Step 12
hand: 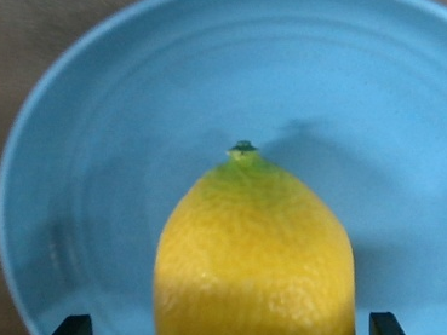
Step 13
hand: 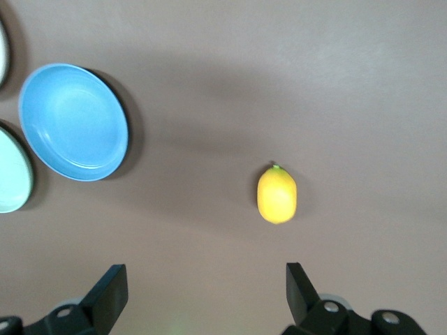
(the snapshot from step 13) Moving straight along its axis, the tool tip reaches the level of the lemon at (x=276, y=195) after 23.0 centimeters.
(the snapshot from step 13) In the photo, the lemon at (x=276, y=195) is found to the right of the gripper.
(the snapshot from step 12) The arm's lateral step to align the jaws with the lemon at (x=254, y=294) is 0.8 centimeters right.
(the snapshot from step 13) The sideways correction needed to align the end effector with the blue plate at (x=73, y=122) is 25.2 centimeters left.
